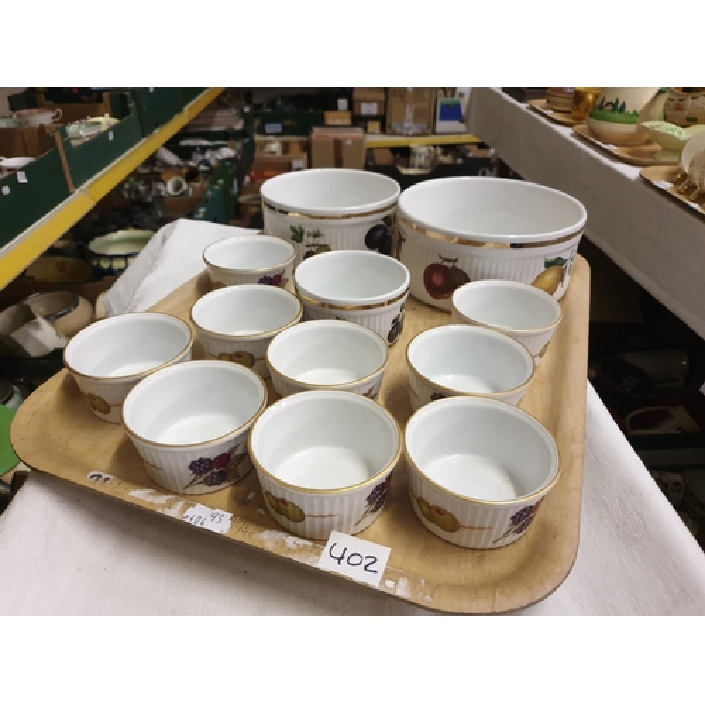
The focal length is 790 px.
Length of the straight line joining the wooden tray at pixel [396, 526] and the white ceramic bowl at pixel [487, 234] in metres? Just the number.
=> 0.275
Work out how much farther the spot at pixel [23, 368] lies from the camera than the wooden tray at pixel [396, 526] does. (Unit: metres) Just the number.
=> 0.293
Distance between the spot at pixel [591, 164] and the spot at pixel [348, 358] please
(Unit: metres) Just the number.
=> 0.366
Say how much deeper the spot at pixel [591, 164] sits than the spot at pixel [317, 401]. (Unit: metres) Just the number.
=> 0.252
Measure how far the spot at pixel [317, 401] and the spot at pixel [23, 368] are from each other. (Unit: metres) Just the number.
=> 0.408
Depth estimate for the white ceramic bowl at pixel [487, 234], please. (Unit: metres) Just the number.
=> 0.670
Need depth of the spot at pixel [348, 358] from the camera. (Unit: metres) Just the number.
=> 0.615
